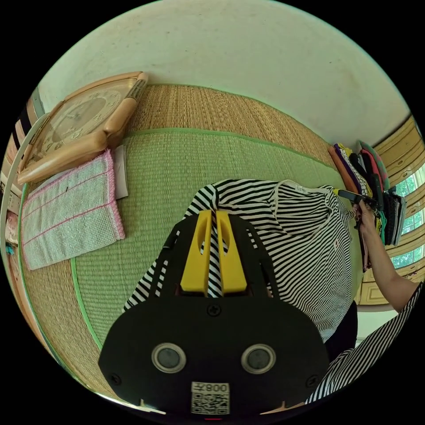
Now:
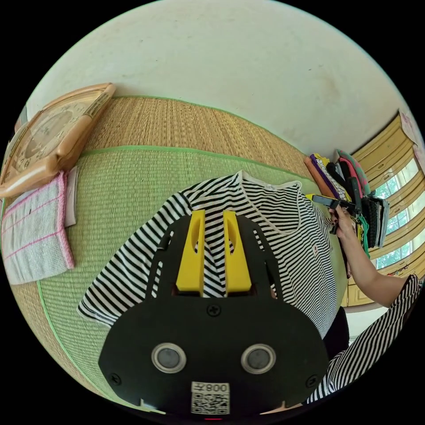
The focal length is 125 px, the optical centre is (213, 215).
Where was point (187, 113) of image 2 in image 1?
[220, 101]
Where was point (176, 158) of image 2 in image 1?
[220, 141]
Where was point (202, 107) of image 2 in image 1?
[232, 95]
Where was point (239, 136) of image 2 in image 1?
[270, 123]
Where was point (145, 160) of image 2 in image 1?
[193, 141]
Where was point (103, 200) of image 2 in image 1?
[156, 174]
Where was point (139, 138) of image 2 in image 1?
[183, 122]
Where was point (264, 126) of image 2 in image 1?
[290, 114]
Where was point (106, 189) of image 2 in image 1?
[158, 165]
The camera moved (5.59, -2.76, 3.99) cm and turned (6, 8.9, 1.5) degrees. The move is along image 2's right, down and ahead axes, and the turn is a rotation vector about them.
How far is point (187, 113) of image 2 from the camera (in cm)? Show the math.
Match in image 1: (220, 101)
Lens distortion: too large to triangulate
Depth ≈ 36.7 cm
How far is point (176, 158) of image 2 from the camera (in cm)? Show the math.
Match in image 1: (220, 141)
Lens distortion: too large to triangulate
Depth ≈ 28.0 cm
